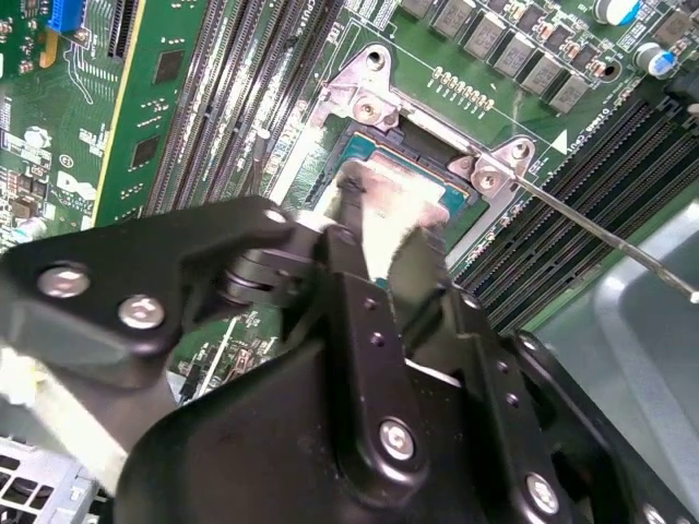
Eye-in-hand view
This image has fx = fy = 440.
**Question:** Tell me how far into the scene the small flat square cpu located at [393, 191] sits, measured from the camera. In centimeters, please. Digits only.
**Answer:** 15

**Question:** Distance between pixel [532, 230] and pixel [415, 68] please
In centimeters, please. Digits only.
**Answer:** 7

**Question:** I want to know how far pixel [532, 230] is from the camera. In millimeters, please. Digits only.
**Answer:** 160

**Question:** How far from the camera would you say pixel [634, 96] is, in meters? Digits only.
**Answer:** 0.13

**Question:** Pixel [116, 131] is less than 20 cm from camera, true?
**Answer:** Yes.

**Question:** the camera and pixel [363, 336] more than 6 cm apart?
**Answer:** Yes.

